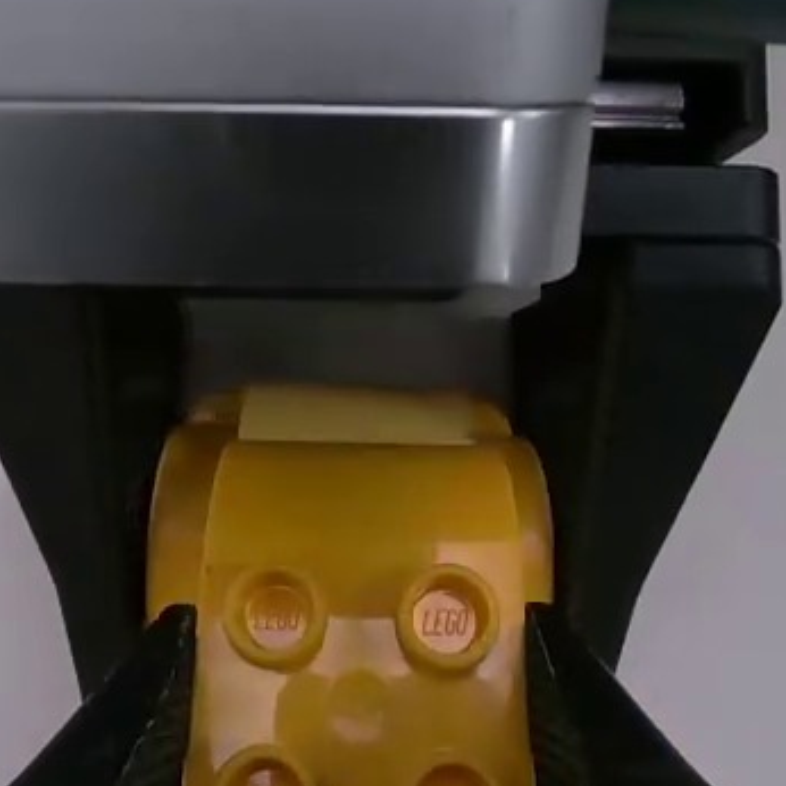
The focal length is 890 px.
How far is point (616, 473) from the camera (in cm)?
10.8
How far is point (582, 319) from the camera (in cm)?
11.4
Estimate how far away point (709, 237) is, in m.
0.101
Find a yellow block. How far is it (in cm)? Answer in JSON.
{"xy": [355, 539], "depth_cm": 9.4}
